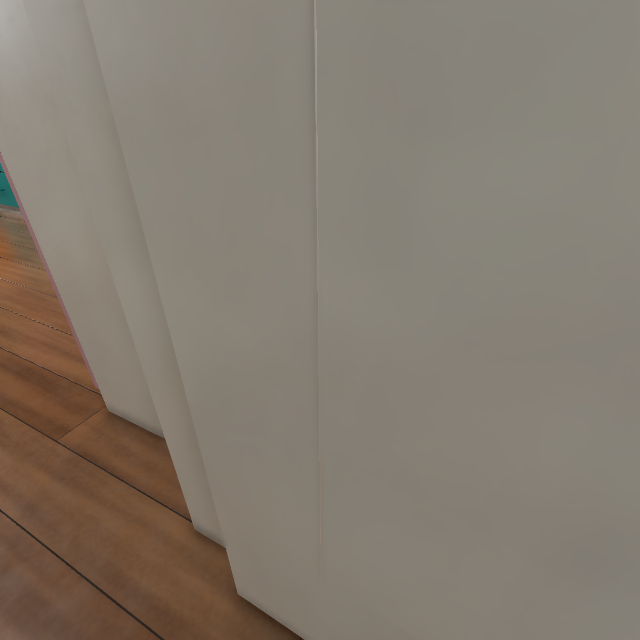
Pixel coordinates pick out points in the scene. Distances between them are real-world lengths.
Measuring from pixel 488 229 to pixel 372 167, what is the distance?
0.175 ft

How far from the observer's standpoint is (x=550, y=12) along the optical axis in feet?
0.35

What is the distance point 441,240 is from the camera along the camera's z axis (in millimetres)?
152

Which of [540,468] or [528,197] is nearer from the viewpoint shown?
[528,197]

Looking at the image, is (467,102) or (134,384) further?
(134,384)

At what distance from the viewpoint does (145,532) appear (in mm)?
593

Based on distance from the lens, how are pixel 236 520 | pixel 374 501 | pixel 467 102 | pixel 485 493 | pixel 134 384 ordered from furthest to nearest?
pixel 134 384 > pixel 236 520 > pixel 374 501 > pixel 485 493 > pixel 467 102

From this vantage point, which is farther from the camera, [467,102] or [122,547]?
[122,547]

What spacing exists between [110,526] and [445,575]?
0.58 meters

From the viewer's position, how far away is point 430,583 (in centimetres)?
27.0

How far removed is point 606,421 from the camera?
0.15 metres

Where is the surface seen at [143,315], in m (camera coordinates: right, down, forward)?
(-0.182, -0.005, 0.372)

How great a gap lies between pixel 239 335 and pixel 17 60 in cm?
50.2

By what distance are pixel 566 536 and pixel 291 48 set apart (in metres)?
0.27

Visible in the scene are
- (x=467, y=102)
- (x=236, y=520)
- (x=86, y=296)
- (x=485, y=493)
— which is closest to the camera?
(x=467, y=102)

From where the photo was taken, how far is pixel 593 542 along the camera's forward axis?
7.29 inches

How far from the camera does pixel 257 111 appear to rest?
6.56 inches

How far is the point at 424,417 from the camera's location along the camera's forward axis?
0.20 m

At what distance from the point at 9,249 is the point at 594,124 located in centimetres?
235.0

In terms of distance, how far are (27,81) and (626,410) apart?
0.67m

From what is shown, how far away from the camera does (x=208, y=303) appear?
0.809 feet

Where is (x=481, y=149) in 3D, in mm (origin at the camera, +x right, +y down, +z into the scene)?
(58, -62, 131)

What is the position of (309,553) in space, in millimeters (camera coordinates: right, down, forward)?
(-10, 224, 346)
